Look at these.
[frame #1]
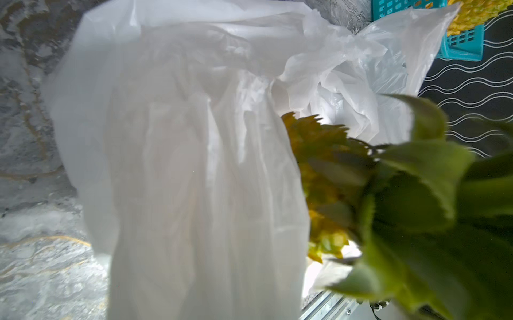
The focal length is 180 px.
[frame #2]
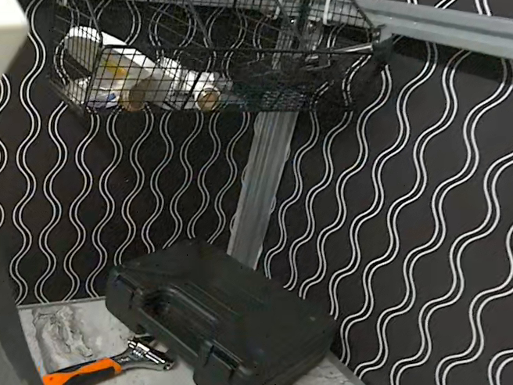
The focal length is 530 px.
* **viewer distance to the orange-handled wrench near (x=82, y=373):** 559mm.
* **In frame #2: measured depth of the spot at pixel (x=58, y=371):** 556mm.
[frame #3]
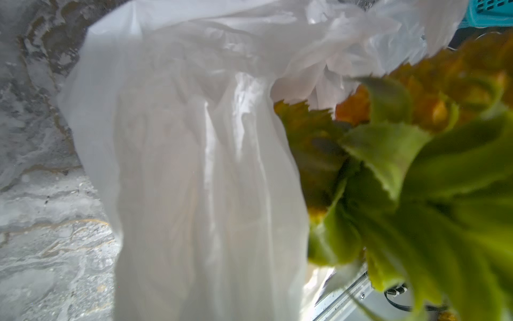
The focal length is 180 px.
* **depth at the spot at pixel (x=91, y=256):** 151mm.
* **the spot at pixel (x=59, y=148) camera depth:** 135mm.
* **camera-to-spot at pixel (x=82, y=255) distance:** 148mm.
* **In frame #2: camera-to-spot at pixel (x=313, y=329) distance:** 693mm.
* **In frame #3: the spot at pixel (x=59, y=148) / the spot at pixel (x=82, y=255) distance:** 84mm.
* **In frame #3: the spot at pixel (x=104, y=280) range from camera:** 157mm.
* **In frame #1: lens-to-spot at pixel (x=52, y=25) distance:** 116mm.
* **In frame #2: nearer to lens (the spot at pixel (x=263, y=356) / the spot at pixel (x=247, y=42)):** The spot at pixel (x=263, y=356).
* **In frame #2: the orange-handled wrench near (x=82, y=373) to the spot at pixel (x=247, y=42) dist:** 465mm.
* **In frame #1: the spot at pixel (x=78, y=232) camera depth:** 131mm.
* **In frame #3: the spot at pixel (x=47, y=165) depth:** 133mm.
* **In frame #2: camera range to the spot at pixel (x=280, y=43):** 783mm.
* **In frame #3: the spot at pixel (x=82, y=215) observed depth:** 145mm.
